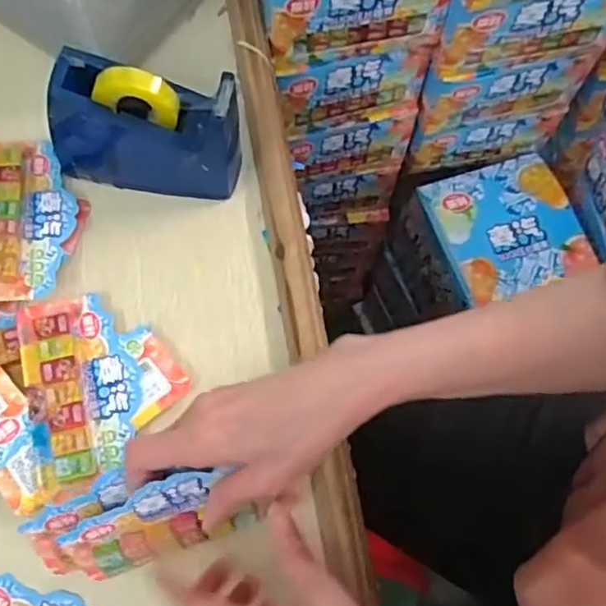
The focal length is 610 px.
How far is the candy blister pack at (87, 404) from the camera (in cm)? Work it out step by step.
Endpoints: (34, 303), (90, 480)
Actual size: about 13.0 cm
Apparent size = sqrt((90 - 34)^2 + (480 - 303)^2) = 186 px
Distance from the camera = focal length * actual size / apparent size = 610 * 13.0 / 186 = 42.6 cm
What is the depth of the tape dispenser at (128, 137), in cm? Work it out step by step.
Endpoints: (47, 110), (240, 140)
Actual size: about 14.3 cm
Apparent size = sqrt((240 - 47)^2 + (140 - 110)^2) = 195 px
Distance from the camera = focal length * actual size / apparent size = 610 * 14.3 / 195 = 44.7 cm
